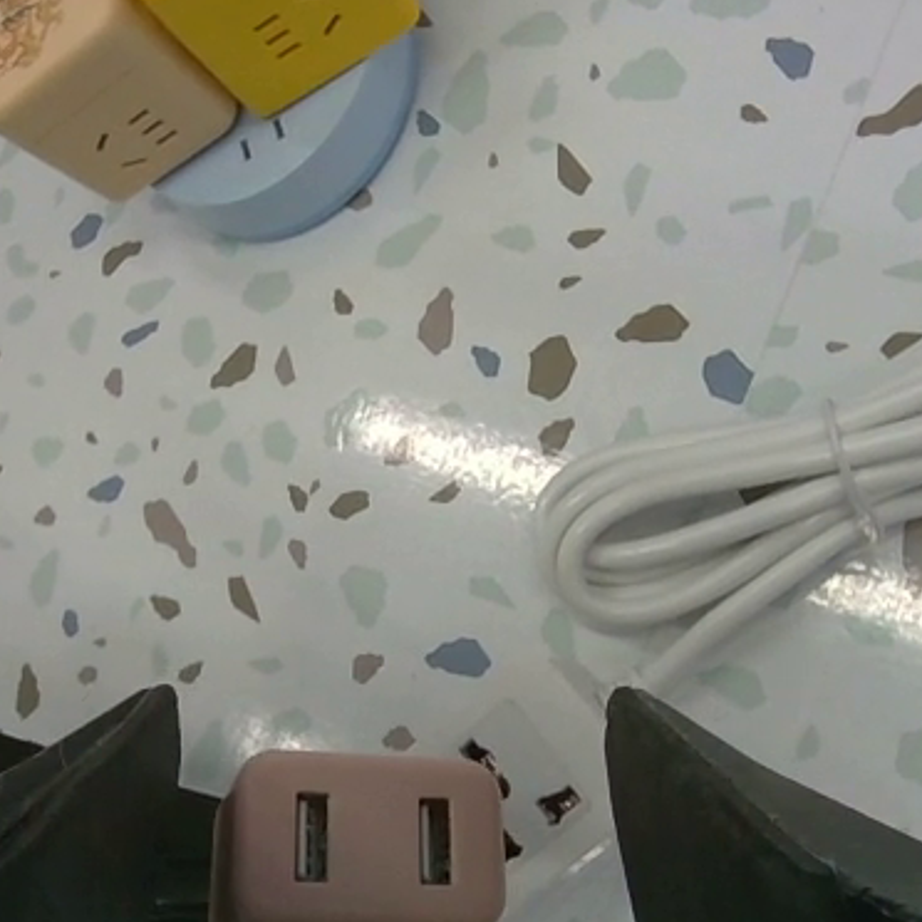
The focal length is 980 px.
- If you nudge a selection box from the light-blue plug to the white power strip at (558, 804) on this image using arrow keys, do you press right or left?
A) left B) right
- B
- After rotating the picture half a turn, is the white power strip on the right or left of the yellow cube at (271, 40)?
A) left B) right
- A
- Should someone behind the camera, looking the same way, grab the yellow cube at (271, 40) with their right or left hand to avoid reaching across their body?
A) right B) left
- B
- Would tapping the light-blue plug from the right move it closer to the middle of the image?
A) no B) yes
- A
